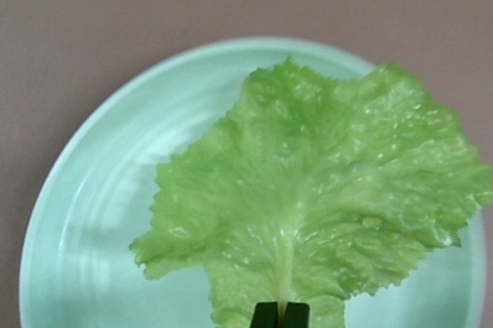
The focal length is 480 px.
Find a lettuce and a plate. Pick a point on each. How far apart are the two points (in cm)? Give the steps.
Lettuce: pixel (325, 185), depth ≈ 15.7 cm
Plate: pixel (97, 321), depth ≈ 18.7 cm
Gap in the image plane ≈ 10.4 cm
Depth gap = 18.7 - 15.7 = 3.0 cm
Total distance = sqrt(gap in the image plane^2 + depth gap^2) = sqrt(10.4^2 + 3.0^2) = 10.8 cm
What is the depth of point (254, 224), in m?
0.159
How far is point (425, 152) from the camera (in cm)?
15.8
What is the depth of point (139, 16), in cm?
21.2
